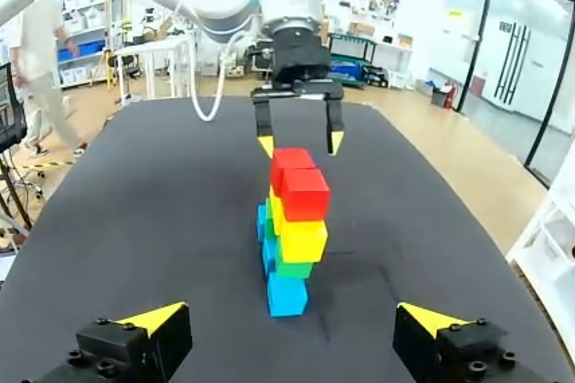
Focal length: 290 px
[request] With fingers that open to 10 mm, is the red cube near <304, 196> narrow enough for the gripper to close around it? Return JSON.
[reply] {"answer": false}
[request] If the robot picked up the red cube near <304, 196>, which way would it have to carry it in the image to reach the blue cube near <286, 292>, down or up? Return JSON.
[reply] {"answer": "down"}
